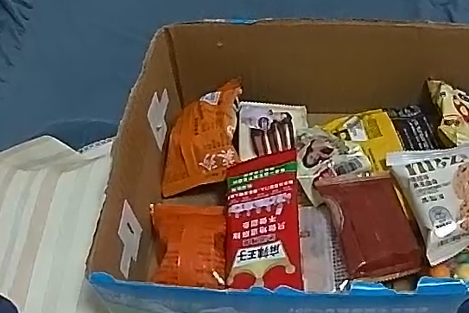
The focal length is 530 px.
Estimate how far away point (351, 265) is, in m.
0.34
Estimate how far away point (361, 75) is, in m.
0.45
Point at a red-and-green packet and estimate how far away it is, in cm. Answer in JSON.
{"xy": [263, 229], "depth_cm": 35.6}
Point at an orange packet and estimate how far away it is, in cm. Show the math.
Location: (199, 137)
Edge pixels: (169, 137), (235, 139)
Apparent span = √((235 − 169)² + (139 − 137)²) = 66 px
Physical span ≈ 5.6 cm
Distance from the camera = focal length × physical span / apparent span = 530 × 5.6 / 66 = 45.0 cm
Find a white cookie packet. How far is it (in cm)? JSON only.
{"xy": [447, 199], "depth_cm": 35.7}
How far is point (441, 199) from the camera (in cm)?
35.8
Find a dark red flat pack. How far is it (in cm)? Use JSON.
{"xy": [373, 229], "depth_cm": 35.2}
